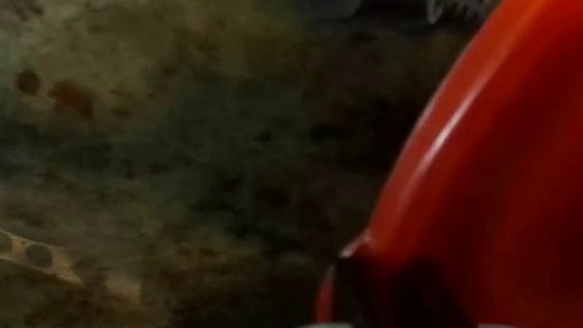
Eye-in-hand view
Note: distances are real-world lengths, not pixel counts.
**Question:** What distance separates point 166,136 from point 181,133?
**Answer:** approximately 0.4 cm

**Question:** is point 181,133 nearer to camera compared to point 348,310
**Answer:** no

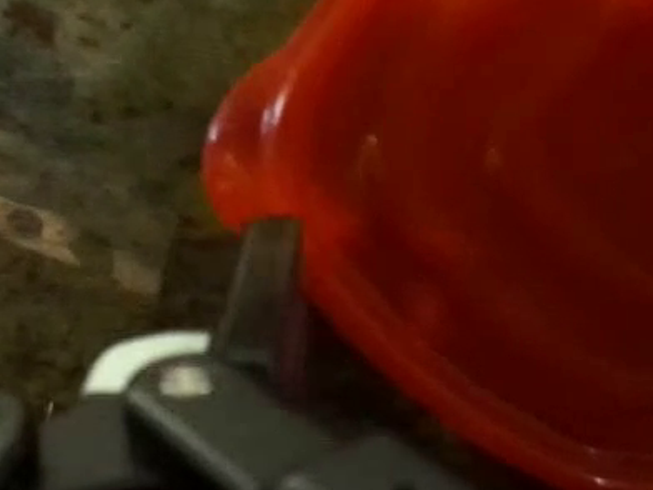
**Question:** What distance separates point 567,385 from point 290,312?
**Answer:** approximately 14.7 cm

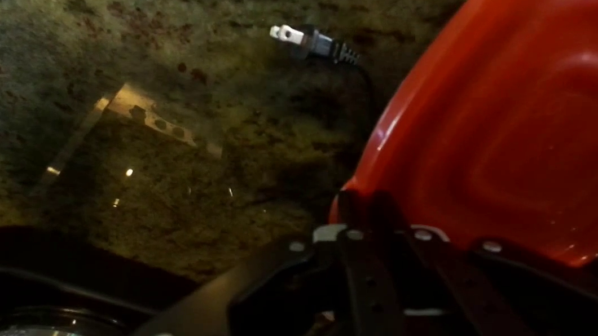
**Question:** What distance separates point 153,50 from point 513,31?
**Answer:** approximately 19.3 cm

